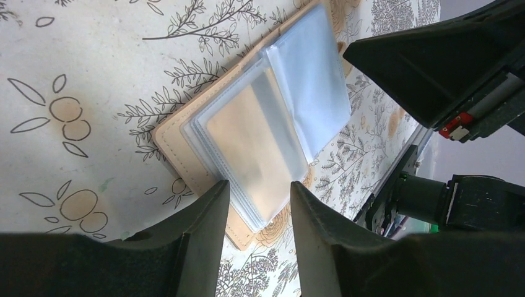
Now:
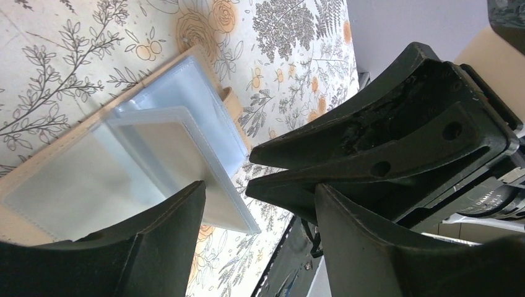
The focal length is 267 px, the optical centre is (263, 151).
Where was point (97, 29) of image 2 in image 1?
out of view
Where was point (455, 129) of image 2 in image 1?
moved
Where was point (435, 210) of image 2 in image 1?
moved
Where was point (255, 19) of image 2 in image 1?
[374, 3]
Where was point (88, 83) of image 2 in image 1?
[258, 12]
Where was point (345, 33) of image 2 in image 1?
hidden
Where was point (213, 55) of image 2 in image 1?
[340, 24]
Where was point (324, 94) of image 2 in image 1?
hidden
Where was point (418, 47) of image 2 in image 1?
moved
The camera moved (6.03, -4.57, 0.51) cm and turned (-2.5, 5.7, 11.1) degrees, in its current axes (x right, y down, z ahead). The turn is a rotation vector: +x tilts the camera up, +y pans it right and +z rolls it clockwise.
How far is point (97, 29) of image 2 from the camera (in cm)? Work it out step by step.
Same point in image 1: out of view, so can't triangulate
Depth ≈ 14.4 cm
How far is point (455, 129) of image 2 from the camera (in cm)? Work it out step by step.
Same point in image 1: it moved, so can't triangulate
Depth ≈ 10.9 cm
